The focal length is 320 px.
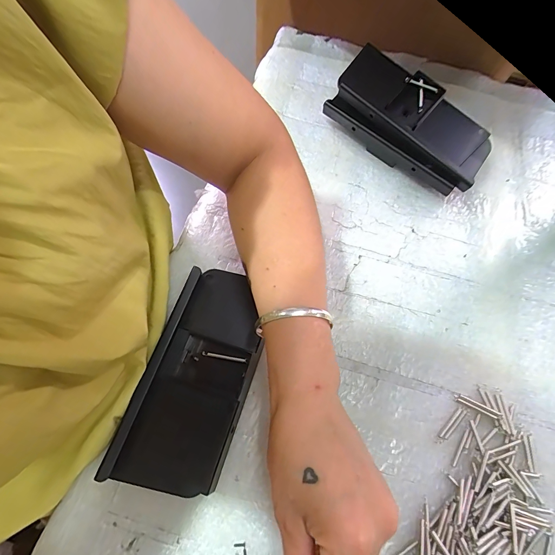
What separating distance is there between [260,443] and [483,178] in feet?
1.174

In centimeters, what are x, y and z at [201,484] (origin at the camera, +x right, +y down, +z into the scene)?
(-5.5, 15.0, 23.1)

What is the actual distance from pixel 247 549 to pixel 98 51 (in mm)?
315

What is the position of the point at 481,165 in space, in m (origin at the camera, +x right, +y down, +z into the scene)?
(0.216, -0.119, 0.339)

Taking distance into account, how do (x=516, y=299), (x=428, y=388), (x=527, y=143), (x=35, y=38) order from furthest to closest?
(x=527, y=143) > (x=516, y=299) > (x=428, y=388) > (x=35, y=38)

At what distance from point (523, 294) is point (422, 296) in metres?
0.099

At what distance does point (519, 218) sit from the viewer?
1.132 ft

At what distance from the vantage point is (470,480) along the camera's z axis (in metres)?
0.246

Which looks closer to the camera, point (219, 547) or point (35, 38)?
point (35, 38)

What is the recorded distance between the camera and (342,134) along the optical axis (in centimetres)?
37.5

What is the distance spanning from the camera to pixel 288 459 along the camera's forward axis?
7.04 inches

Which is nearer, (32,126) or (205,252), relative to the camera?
(32,126)

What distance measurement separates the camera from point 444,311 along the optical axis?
30.0 centimetres

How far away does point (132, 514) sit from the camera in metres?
0.232

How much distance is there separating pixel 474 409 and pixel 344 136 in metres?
0.308

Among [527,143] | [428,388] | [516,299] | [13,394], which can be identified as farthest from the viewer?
[527,143]

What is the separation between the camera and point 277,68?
1.314 feet

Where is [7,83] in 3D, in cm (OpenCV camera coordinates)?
(-10.5, -7.5, 12.4)

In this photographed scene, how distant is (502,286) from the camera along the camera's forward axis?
12.37 inches

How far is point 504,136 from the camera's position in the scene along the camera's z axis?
0.386 meters

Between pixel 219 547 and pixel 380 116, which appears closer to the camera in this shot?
pixel 219 547

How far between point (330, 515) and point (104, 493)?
17.8 cm

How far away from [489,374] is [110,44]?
352mm
